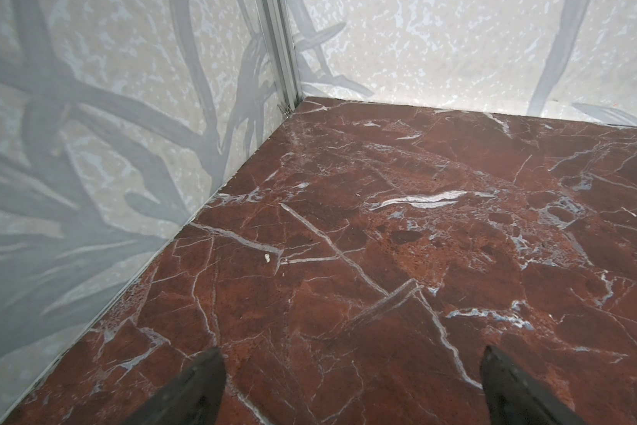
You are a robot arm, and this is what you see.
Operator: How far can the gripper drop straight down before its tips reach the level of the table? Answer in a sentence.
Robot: The fingertips are 8cm off the table.
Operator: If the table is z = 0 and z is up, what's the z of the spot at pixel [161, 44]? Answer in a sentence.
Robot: Relative to the table, the height of the spot at pixel [161, 44] is 11cm.
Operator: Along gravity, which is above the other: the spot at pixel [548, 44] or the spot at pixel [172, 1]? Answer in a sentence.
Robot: Of the spot at pixel [548, 44] and the spot at pixel [172, 1], the spot at pixel [172, 1] is higher.
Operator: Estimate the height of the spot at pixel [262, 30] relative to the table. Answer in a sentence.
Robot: Relative to the table, the height of the spot at pixel [262, 30] is 9cm.
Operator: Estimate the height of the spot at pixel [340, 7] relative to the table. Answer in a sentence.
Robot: Relative to the table, the height of the spot at pixel [340, 7] is 11cm.
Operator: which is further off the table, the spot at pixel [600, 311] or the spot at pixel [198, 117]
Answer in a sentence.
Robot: Of the spot at pixel [600, 311] and the spot at pixel [198, 117], the spot at pixel [198, 117] is higher.
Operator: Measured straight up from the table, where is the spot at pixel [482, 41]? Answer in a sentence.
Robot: Relative to the table, the height of the spot at pixel [482, 41] is 7cm.
